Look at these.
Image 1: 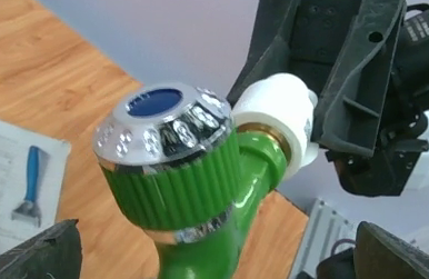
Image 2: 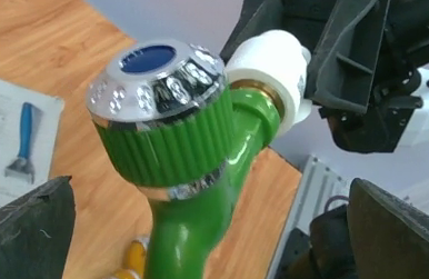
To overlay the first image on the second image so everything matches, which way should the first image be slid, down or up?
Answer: up
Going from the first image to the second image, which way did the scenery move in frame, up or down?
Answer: up
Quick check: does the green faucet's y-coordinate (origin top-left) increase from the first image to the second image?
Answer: no
